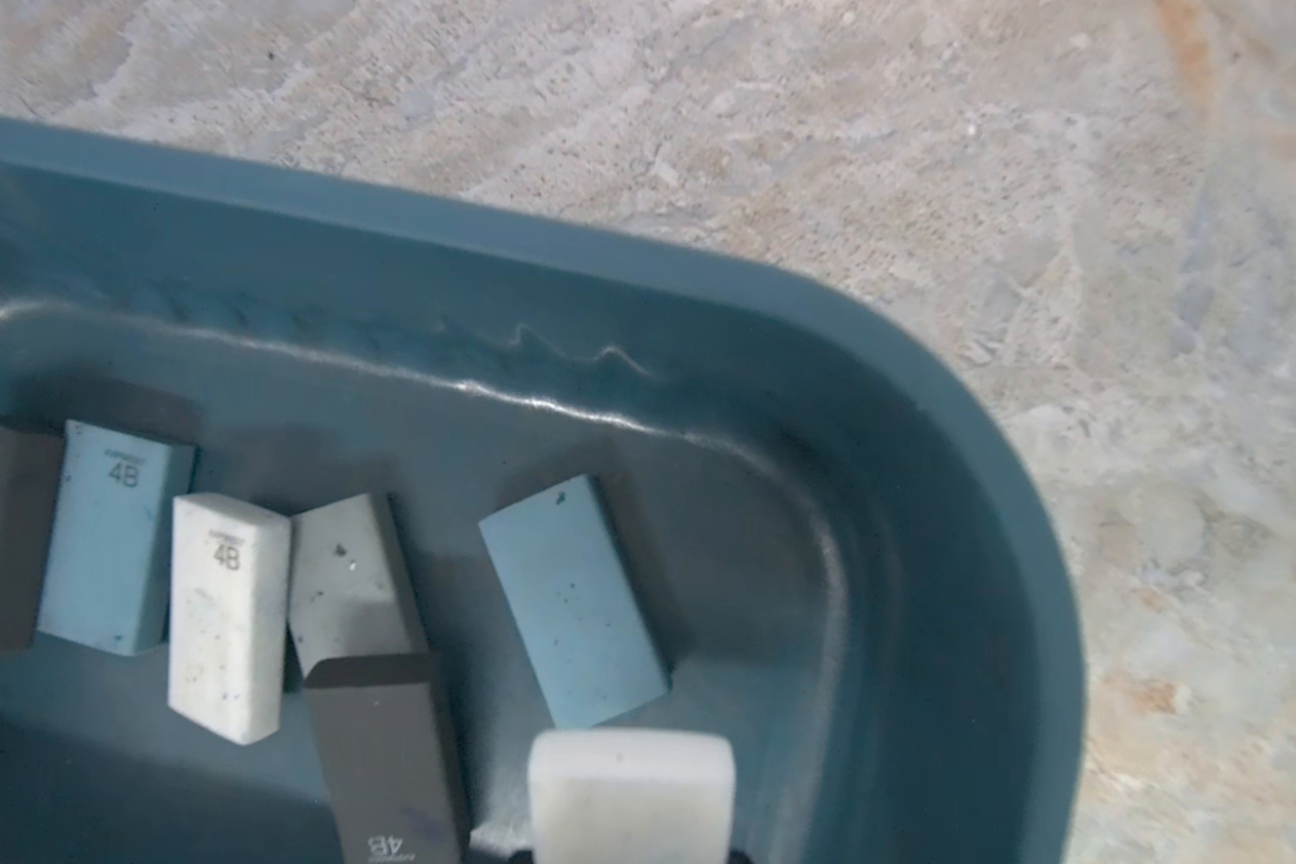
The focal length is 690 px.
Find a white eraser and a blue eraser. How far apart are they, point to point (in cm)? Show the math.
White eraser: pixel (232, 541), depth ≈ 13.5 cm
Blue eraser: pixel (581, 622), depth ≈ 13.8 cm
Offset across the image ≈ 6.9 cm
Depth offset = 13.8 - 13.5 = 0.3 cm
Distance = √(offset across the image² + depth offset²) = √(6.9² + 0.3²) = 6.9 cm
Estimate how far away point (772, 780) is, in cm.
14.5
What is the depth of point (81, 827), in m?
0.161
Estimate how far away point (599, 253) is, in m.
0.082
